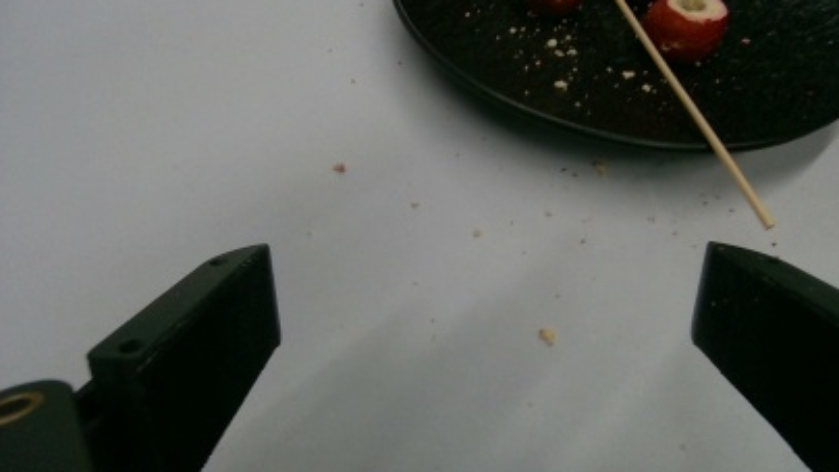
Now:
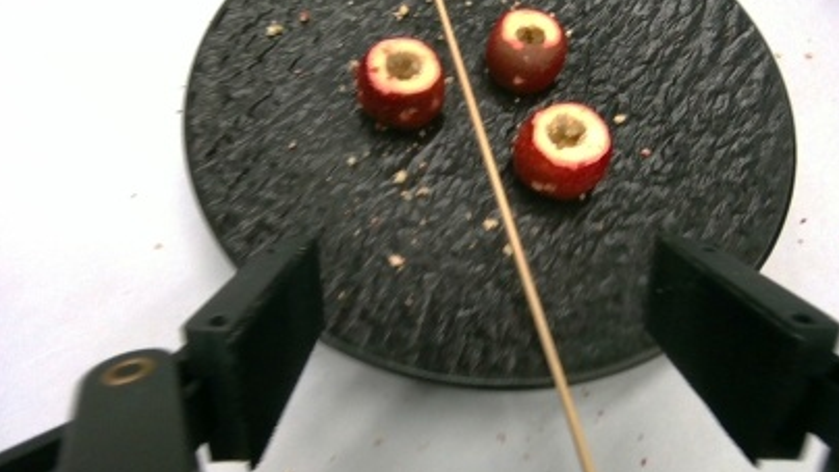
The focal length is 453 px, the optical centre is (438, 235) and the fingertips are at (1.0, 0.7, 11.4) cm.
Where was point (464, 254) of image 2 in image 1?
[610, 91]
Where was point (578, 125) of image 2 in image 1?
[700, 2]
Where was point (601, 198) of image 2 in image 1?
[713, 67]
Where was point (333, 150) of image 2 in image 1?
[499, 20]
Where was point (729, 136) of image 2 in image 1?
[815, 29]
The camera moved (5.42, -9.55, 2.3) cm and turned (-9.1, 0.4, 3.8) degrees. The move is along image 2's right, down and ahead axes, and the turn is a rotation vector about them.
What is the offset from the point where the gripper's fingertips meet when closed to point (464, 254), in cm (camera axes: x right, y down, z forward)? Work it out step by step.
In image 1: (610, 91)
Lens distortion: small
With the camera's turn undone = (610, 91) rotated by (9.1, -0.4, -3.8) degrees = (605, -5)
Shift in y = -5 - 254 = -259 px
Pixels from centre = -5 - 235 = -240 px
Depth = (focal length · move down - pixels from centre · move ahead) / shift = (453 · (-9.55) - (-240) · 2.3) / (-259) = (-4326.15 - (-552)) / (-259) = -3774.15 / (-259) = 14.6 cm
Right of the camera = (x - centre x) · depth / focal length = (464 - 438) · 14.6 / 453 = 0.8 cm
Down from the camera = (y - centre y) · depth / focal length = (254 - 235) · 14.6 / 453 = 0.6 cm
Offset = (right, down, depth) - fingertips = (0.8, 0.6, 14.6) - (1.0, 0.7, 11.4) = (-0.2, -0.1, 3.2) cm
Would closing now pinch that exact spot? no
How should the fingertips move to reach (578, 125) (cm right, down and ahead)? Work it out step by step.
In image 1: (700, 2)
Lens distortion: small
With the camera's turn undone = (700, 2) rotated by (9.1, -0.4, -3.8) degrees = (703, -116)
Shift in y = -116 - 125 = -241 px
Pixels from centre = -116 - 235 = -351 px
Depth = (focal length · move down - pixels from centre · move ahead) / shift = (453 · (-9.55) - (-351) · 2.3) / (-241) = (-4326.15 - (-807.3)) / (-241) = -3518.85 / (-241) = 14.6 cm
Right of the camera = (x - centre x) · depth / focal length = (578 - 438) · 14.6 / 453 = 4.5 cm
Down from the camera = (y - centre y) · depth / focal length = (125 - 235) · 14.6 / 453 = -3.5 cm
Offset = (right, down, depth) - fingertips = (4.5, -3.5, 14.6) - (1.0, 0.7, 11.4) = (3.5, -4.2, 3.2) cm
Would closing now pinch that exact spot? no
